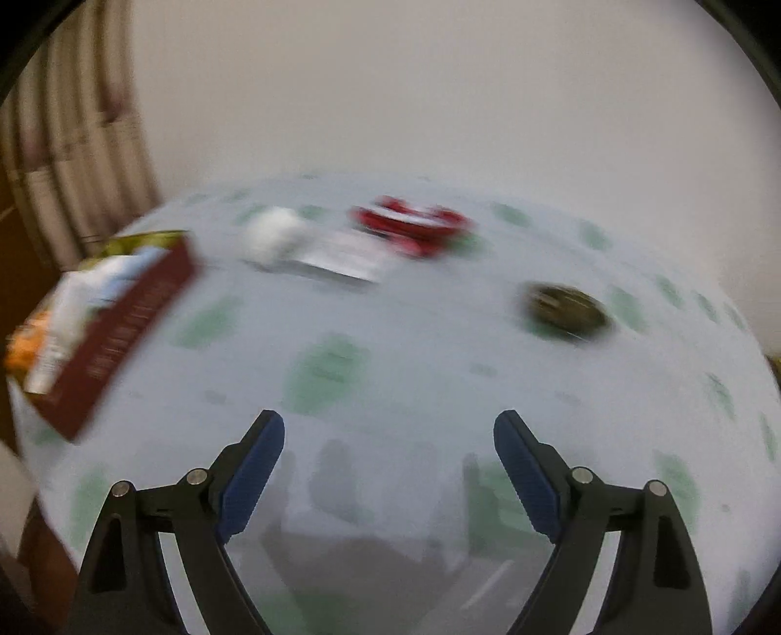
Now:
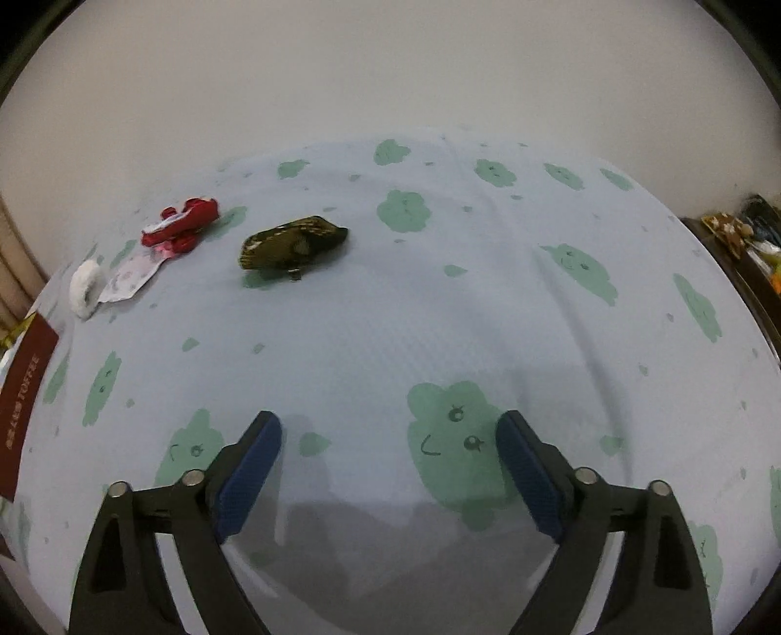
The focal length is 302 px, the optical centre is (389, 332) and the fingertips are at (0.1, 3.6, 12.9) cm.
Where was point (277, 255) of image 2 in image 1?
[569, 319]
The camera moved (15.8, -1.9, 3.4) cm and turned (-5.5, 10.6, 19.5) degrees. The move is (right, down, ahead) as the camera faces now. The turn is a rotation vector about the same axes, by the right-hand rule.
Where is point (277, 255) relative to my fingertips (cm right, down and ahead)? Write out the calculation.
Same point in image 1: (569, 319)
Lens distortion: too large to triangulate
Depth: about 17.5 cm
Right of the camera: about -7.0 cm
Down from the camera: about -4.8 cm
From the fingertips = (right, down, depth) - fingertips = (-7.0, -4.8, 17.5) - (0.1, 3.6, 12.9) = (-7.1, -8.4, 4.6) cm
Is that point where the fingertips would close? no
